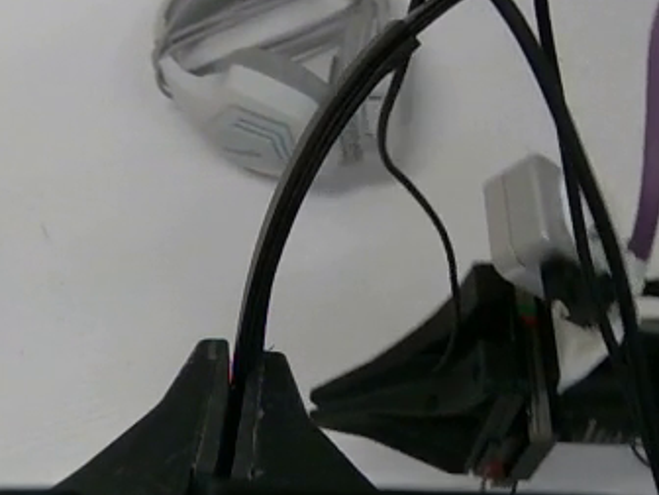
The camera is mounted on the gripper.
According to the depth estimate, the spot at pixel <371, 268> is 57.0 cm from the camera.
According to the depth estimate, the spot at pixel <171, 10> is 58.7 cm from the camera.
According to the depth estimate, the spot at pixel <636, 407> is 30.5 cm from the camera.
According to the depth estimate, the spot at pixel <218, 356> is 13.6 cm from the camera.
